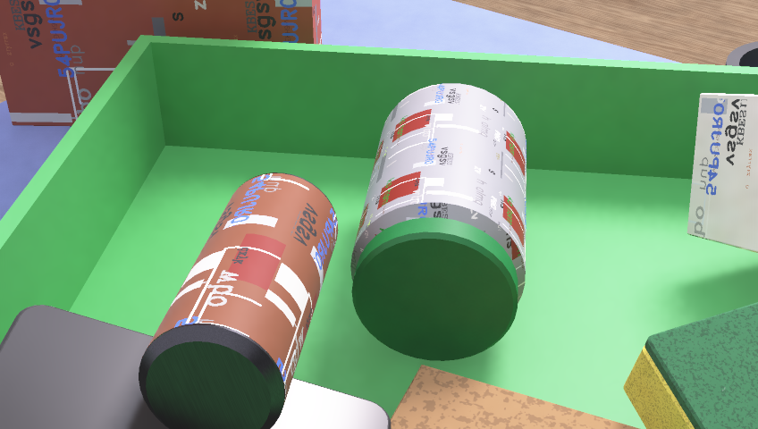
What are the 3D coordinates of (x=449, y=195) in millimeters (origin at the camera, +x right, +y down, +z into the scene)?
(31, -9, 446)

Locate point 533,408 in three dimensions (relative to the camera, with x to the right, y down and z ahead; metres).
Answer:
(0.065, 0.082, 0.421)

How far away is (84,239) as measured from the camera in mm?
519

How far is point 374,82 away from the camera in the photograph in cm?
59.4

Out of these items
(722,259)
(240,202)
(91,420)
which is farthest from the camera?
(722,259)

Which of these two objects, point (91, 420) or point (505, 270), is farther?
point (505, 270)

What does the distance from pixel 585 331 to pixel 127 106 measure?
0.28 metres

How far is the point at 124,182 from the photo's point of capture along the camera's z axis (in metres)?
0.57

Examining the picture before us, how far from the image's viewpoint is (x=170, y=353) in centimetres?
34.5

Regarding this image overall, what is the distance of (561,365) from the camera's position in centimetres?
47.2

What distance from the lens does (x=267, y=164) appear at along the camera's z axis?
0.62 metres

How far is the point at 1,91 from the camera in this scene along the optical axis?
2013 millimetres

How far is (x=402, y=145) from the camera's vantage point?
49.5 centimetres

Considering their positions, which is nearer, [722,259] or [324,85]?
[722,259]

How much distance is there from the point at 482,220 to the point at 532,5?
2.00 m

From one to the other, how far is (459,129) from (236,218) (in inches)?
5.23

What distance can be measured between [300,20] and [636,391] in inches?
12.68

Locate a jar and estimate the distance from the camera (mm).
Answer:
(443,225), 432 mm
